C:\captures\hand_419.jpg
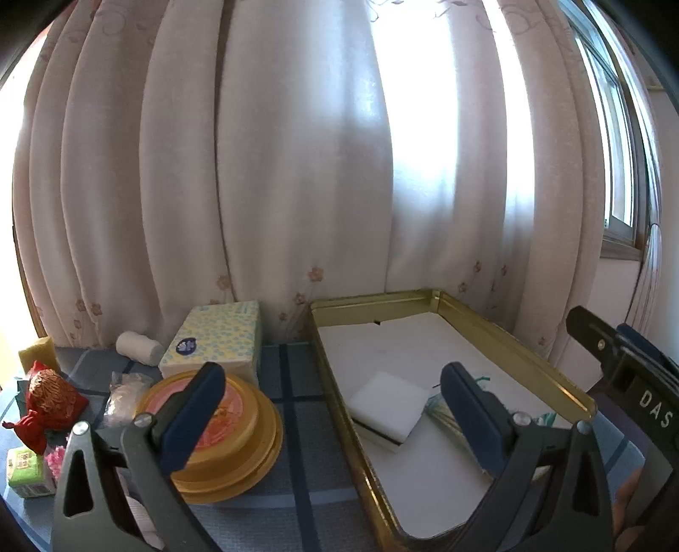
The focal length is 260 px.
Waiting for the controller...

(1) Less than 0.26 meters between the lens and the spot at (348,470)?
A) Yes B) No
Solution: A
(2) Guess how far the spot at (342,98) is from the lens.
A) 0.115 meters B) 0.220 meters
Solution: B
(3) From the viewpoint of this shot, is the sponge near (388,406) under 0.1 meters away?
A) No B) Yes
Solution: A
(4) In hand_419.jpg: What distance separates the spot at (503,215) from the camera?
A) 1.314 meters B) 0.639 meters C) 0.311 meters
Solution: C
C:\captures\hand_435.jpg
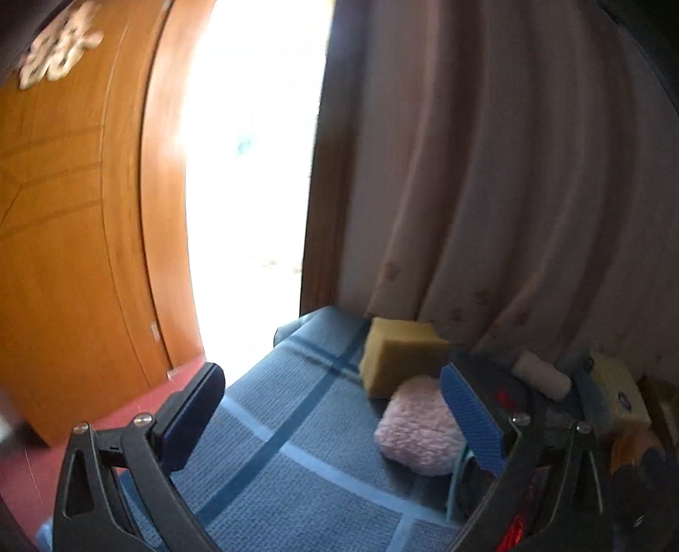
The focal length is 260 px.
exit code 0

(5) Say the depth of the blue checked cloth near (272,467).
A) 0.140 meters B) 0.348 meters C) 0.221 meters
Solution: A
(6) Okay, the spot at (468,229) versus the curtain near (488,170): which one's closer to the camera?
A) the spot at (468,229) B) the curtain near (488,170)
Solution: B
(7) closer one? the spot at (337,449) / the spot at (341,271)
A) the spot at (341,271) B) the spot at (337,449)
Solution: B
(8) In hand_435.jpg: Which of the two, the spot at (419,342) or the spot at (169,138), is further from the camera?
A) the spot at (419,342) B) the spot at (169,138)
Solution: B
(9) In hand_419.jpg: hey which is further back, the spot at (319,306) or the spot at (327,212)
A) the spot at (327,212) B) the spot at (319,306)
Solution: B
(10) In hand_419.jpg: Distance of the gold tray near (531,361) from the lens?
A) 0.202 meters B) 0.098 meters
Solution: A
